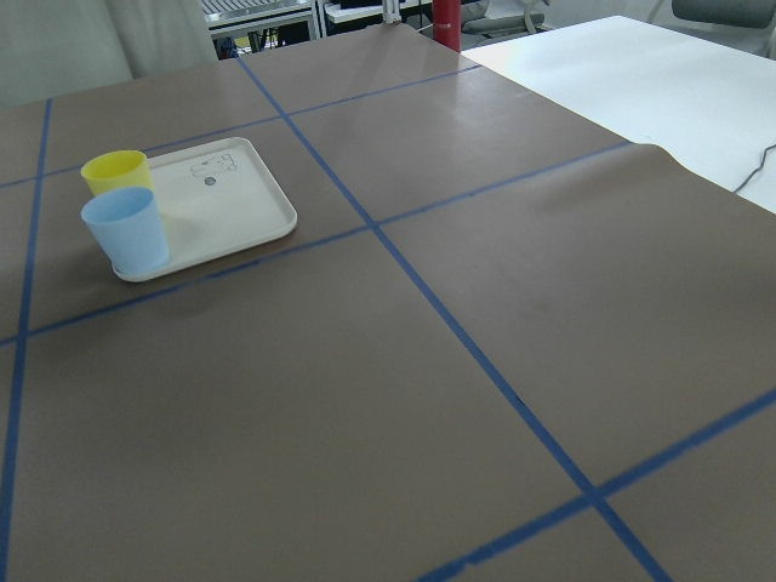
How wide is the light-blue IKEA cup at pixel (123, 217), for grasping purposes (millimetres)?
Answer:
70 mm
